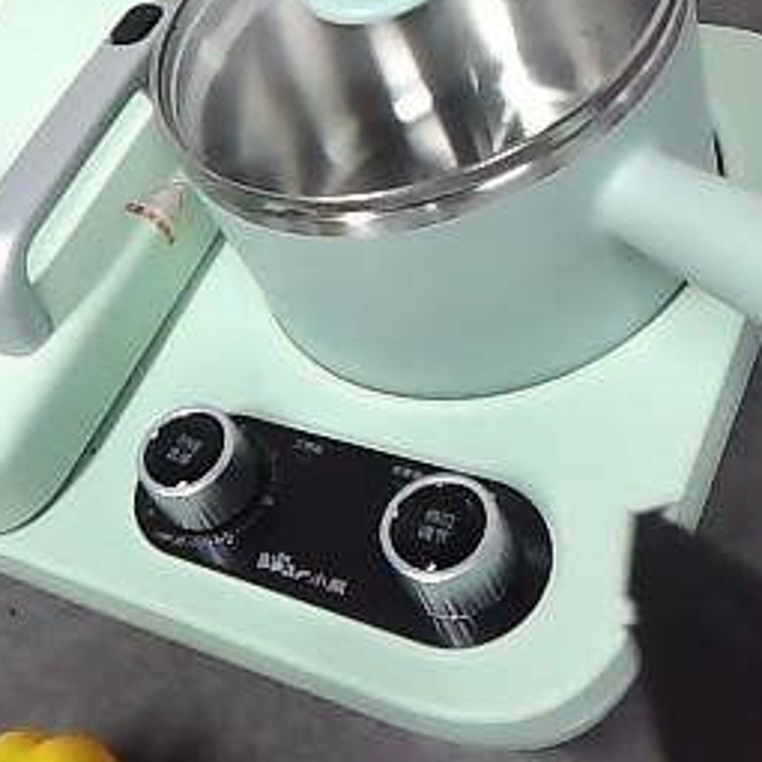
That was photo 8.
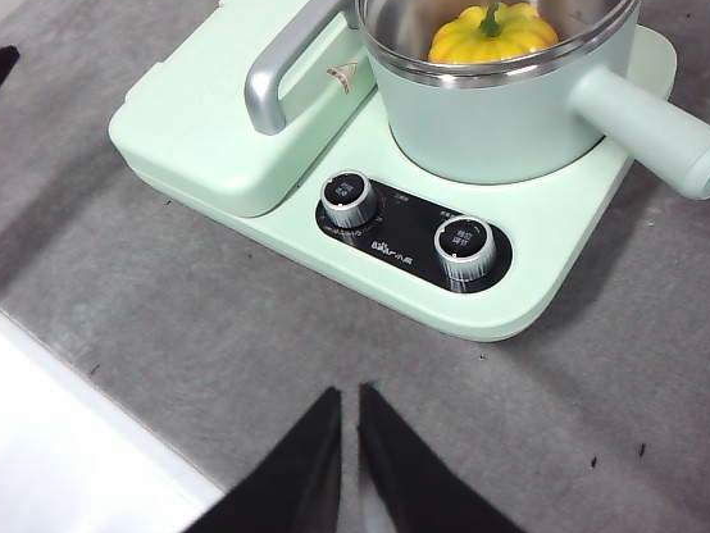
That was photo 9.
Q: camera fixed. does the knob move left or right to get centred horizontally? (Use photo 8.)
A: right
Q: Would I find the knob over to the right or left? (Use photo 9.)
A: right
